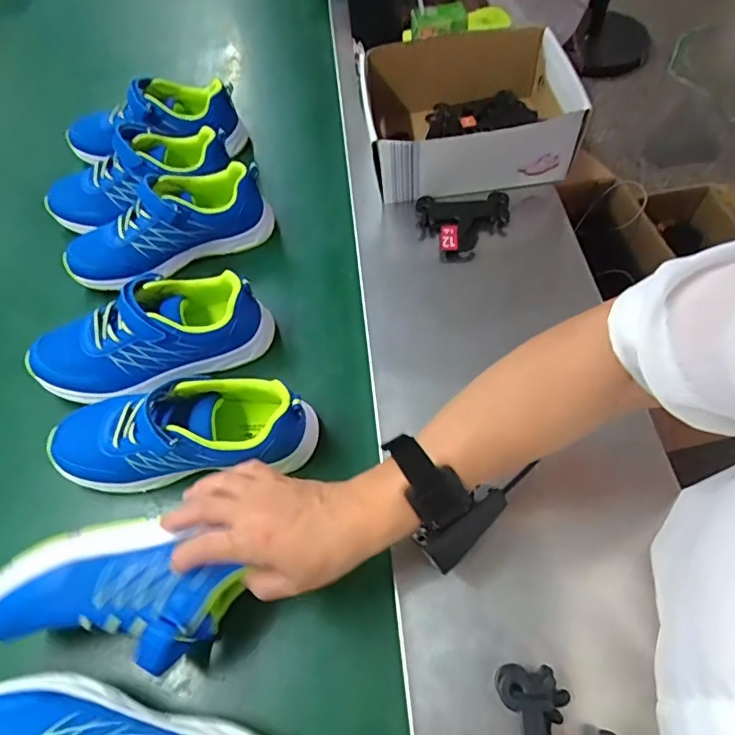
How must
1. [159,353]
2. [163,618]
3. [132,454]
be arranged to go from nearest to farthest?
[163,618]
[132,454]
[159,353]

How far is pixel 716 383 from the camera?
0.25 metres

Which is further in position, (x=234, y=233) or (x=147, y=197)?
(x=234, y=233)

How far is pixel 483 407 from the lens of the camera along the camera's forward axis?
0.33 m

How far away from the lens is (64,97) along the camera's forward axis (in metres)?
1.34

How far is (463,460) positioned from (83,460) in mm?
332

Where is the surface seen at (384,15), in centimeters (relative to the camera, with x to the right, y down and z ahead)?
(2.2, -44.1, 63.7)

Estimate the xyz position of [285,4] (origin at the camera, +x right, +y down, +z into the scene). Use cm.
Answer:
(-17.1, -75.7, 106.2)

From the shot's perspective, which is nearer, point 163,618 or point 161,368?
point 163,618

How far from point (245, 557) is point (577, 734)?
26.3cm

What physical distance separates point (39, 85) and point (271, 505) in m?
1.48

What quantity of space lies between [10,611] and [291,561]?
216 millimetres

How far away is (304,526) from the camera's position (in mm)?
336

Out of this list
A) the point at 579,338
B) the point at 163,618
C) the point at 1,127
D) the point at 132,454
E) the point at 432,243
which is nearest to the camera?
the point at 579,338

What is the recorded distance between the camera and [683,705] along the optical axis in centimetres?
26.5

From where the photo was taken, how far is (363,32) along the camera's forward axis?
63.4 centimetres

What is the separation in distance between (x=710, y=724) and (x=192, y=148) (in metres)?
0.72

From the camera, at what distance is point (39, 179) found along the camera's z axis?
146.6 cm

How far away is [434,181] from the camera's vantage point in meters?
0.58

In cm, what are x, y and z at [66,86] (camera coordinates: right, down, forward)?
(-78.1, -72.9, 131.9)

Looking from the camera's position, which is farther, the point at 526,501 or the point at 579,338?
the point at 526,501

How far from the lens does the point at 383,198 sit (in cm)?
60.7

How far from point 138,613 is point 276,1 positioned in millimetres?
1228
